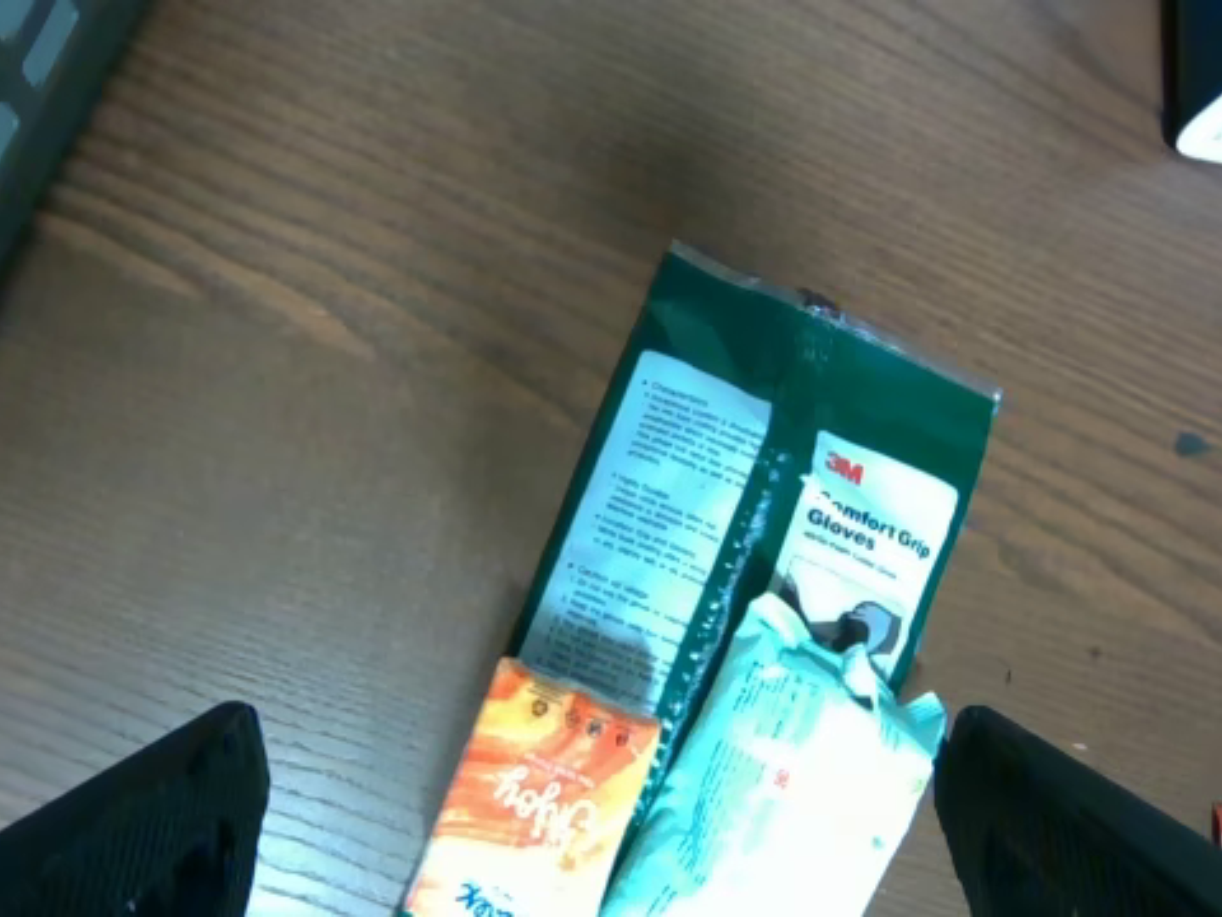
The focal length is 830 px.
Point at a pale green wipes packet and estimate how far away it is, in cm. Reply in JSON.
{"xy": [770, 839], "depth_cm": 24.5}
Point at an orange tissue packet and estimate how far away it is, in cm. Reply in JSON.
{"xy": [543, 798], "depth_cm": 23.2}
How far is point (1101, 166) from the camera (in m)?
0.34
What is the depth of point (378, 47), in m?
0.30
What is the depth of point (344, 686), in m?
0.27
